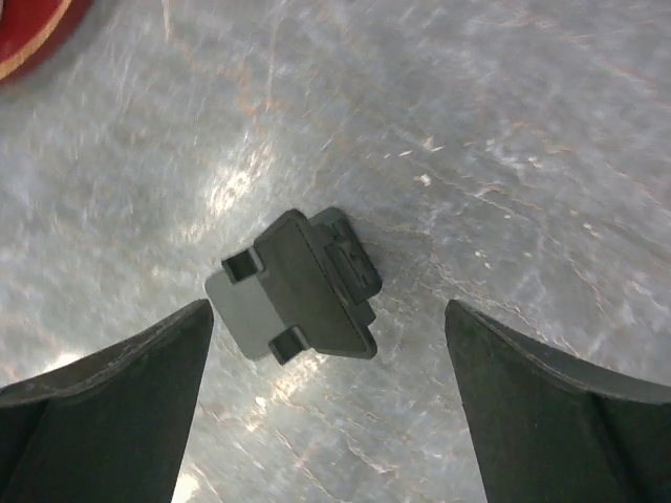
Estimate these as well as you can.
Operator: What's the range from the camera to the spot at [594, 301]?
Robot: approx. 28.6 centimeters
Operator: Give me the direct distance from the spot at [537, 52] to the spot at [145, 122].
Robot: approx. 27.9 centimeters
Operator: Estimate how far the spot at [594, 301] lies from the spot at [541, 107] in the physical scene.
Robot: approx. 14.0 centimeters
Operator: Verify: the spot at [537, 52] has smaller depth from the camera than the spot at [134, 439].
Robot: no
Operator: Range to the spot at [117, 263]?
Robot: approx. 30.7 centimeters
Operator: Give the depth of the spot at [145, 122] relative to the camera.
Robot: approx. 29.7 centimeters
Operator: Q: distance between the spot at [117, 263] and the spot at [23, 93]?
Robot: approx. 14.4 centimeters
